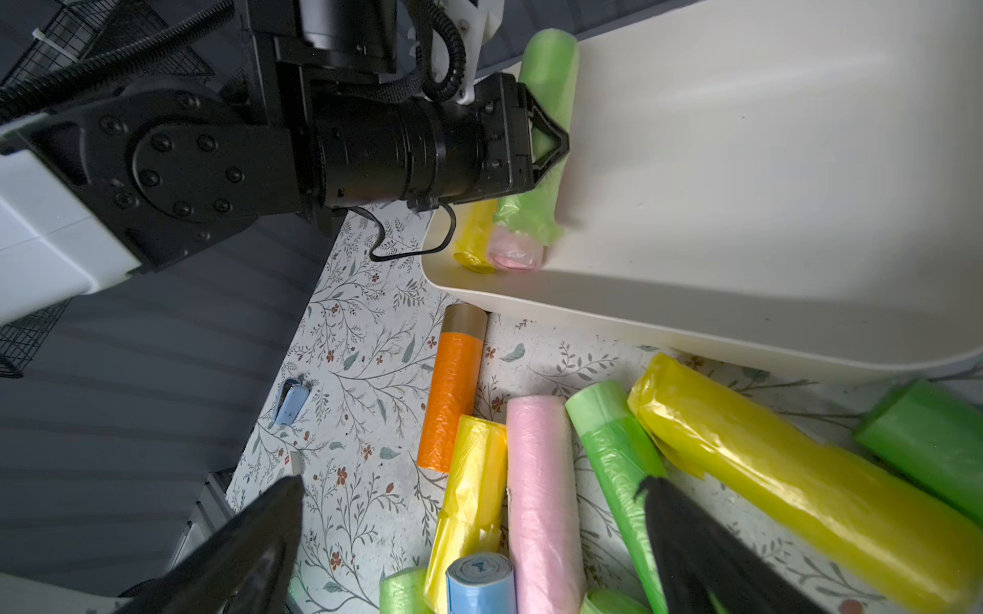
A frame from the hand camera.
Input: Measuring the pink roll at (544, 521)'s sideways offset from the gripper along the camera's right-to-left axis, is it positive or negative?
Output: negative
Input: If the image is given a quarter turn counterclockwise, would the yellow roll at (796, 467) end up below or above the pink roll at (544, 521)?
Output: above
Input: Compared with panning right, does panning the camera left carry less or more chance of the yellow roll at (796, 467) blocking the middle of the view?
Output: less
